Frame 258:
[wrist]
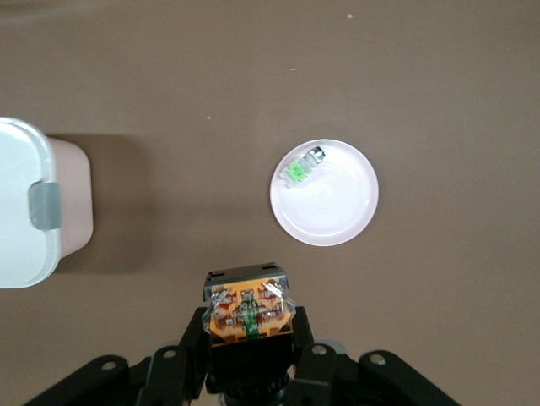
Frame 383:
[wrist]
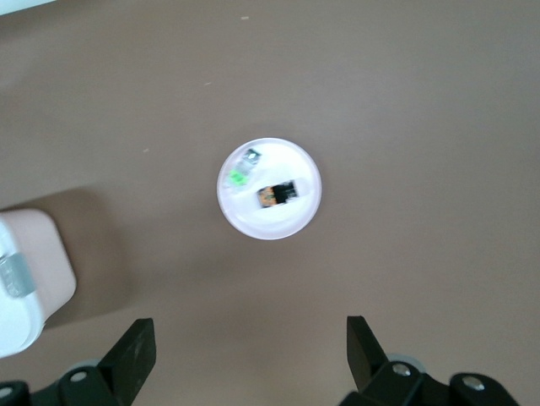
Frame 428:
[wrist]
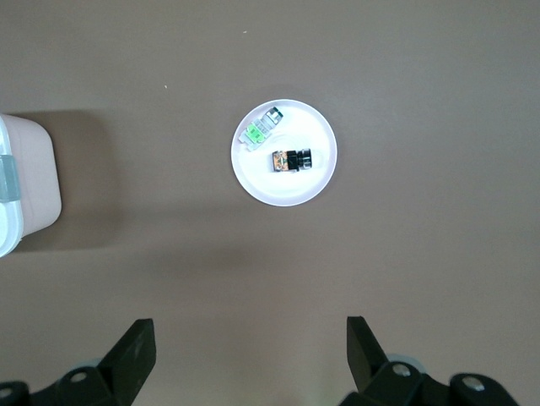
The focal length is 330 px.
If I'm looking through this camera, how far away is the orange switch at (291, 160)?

About 56.9 centimetres from the camera.

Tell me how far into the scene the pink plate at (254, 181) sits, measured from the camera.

Looks like 59.2 centimetres.

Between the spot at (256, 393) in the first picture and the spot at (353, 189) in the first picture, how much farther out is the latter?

Something like 44.0 centimetres.

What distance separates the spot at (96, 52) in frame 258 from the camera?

The spot at (96, 52) in frame 258 sits about 57.2 centimetres away.

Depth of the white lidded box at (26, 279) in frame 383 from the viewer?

49.5 centimetres from the camera.

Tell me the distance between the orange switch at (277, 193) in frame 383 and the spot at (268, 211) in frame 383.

I get 3.7 centimetres.

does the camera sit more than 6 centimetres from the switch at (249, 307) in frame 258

yes

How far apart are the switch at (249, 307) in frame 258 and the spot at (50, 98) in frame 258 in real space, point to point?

Roughly 63.8 centimetres.

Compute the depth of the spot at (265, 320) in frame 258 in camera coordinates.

Estimated at 13.6 centimetres.

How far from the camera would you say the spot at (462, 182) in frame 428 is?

Looks like 58.7 centimetres.

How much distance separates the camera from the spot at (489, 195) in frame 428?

Estimated at 58.9 centimetres.

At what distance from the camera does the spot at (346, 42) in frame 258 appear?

Approximately 55.3 centimetres.

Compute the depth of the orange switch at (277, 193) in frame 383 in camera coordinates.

It's roughly 60.3 centimetres from the lens.

